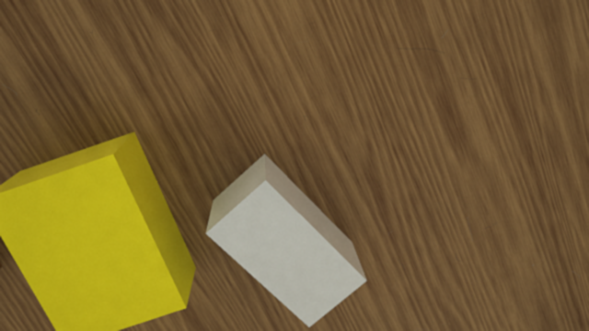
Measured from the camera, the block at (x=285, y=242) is 8.1 inches away.
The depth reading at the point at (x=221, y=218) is 8.0 inches.
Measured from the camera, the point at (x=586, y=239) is 10.1 inches away.
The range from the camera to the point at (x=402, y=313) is 10.4 inches.
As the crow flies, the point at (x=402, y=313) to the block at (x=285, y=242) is 3.7 inches.
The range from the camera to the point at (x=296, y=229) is 8.1 inches.
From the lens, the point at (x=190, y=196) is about 9.3 inches away.
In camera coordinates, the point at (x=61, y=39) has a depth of 8.3 inches.
